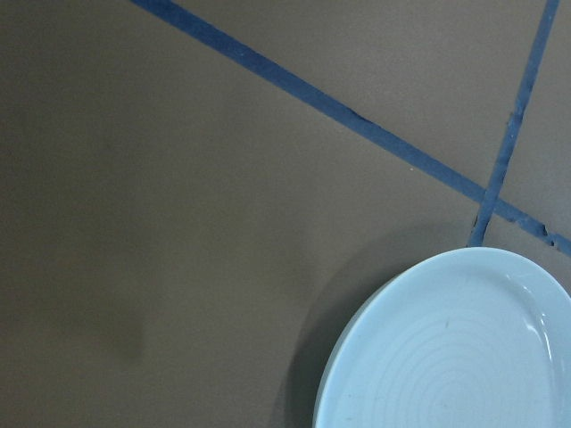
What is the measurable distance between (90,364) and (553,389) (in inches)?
10.51

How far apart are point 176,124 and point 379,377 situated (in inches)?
6.35

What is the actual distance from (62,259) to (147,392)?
6.8cm

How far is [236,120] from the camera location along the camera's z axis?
0.639ft

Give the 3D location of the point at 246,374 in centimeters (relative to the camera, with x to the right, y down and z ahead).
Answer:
(-1.8, 7.4, 19.6)

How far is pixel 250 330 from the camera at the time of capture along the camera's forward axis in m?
0.196

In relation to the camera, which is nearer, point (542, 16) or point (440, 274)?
point (440, 274)

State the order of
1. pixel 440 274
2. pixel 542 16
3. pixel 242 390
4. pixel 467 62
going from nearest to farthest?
pixel 242 390, pixel 440 274, pixel 467 62, pixel 542 16

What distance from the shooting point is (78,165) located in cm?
17.2

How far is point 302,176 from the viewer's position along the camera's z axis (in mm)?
206

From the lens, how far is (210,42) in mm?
191

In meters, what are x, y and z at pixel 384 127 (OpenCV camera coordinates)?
(0.053, -0.048, 0.221)

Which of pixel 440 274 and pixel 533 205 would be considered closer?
pixel 440 274

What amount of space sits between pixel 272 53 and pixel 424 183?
0.350 feet

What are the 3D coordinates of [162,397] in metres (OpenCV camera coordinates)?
(-0.054, 0.080, 0.182)

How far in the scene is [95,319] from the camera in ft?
0.570

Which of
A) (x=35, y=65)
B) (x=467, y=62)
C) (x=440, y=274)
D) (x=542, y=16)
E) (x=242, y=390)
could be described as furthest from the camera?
(x=542, y=16)

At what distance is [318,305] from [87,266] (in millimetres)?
108

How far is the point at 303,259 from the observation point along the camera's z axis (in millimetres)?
206

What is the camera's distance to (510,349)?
0.247m

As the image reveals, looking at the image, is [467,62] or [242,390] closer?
[242,390]

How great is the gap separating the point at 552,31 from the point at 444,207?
14.3cm

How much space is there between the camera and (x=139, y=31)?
0.180 metres
